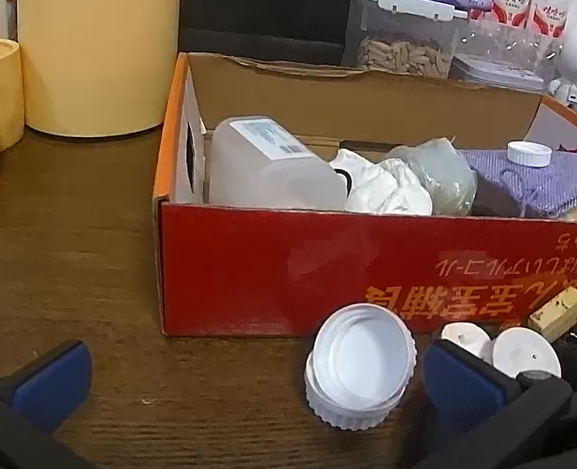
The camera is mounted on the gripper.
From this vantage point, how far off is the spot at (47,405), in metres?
0.107 m
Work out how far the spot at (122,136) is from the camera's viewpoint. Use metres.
0.406 m
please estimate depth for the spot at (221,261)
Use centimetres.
20.7 cm
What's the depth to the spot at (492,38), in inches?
23.4 in
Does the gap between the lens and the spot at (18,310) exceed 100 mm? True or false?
true
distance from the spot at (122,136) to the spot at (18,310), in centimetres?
21.3 cm
